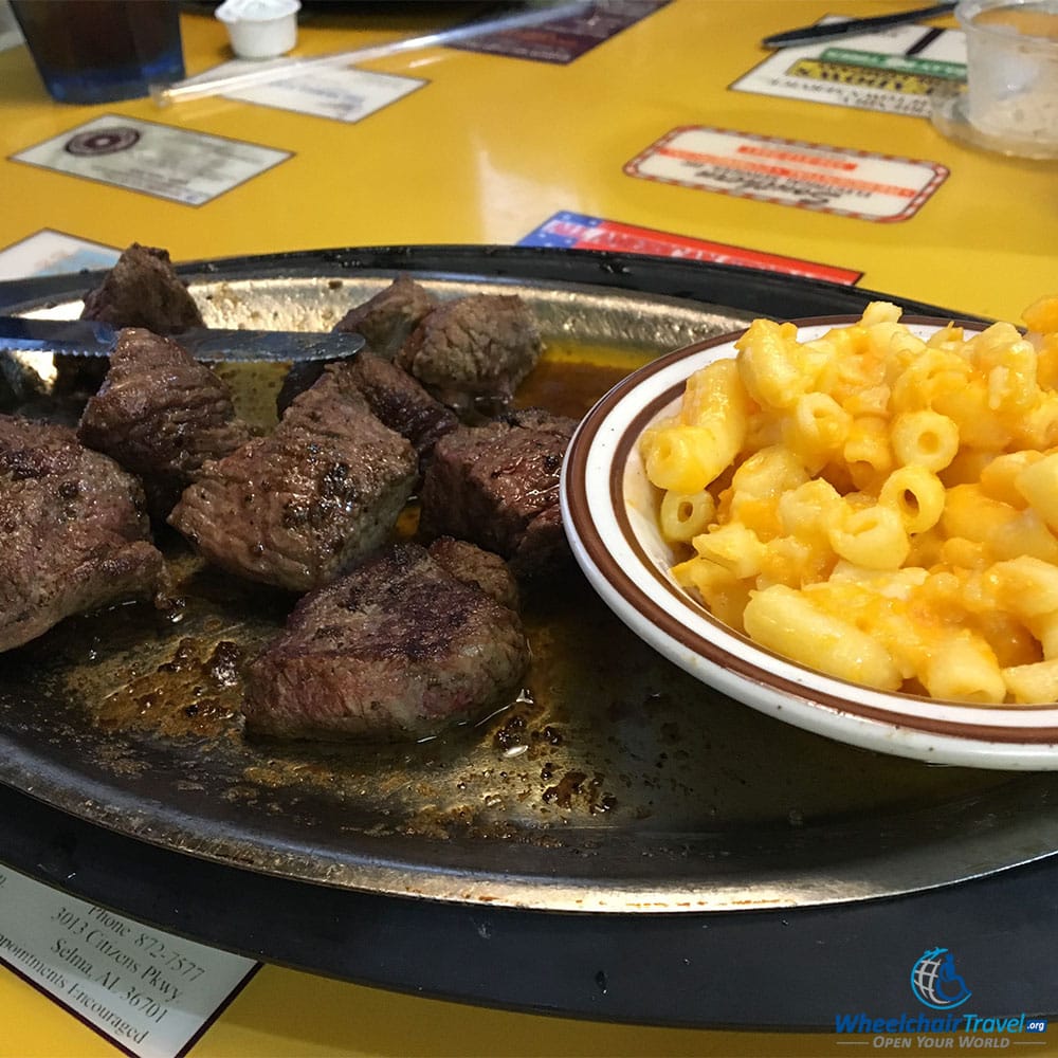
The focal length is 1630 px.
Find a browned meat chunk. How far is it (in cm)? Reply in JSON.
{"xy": [387, 654], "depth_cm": 25.9}
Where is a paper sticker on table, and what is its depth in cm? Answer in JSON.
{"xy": [671, 245], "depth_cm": 44.5}
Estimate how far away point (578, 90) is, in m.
0.575
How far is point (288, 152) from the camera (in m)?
0.533
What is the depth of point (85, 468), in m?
0.290
